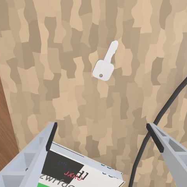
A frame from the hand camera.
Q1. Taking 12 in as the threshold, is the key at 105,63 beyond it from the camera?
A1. no

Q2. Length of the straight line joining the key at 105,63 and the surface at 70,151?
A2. Close to 5.0 in.

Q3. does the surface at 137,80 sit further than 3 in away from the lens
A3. yes

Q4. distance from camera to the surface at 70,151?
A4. 8.6 in, roughly.

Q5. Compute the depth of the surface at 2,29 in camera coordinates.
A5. I'd estimate 6.1 in.

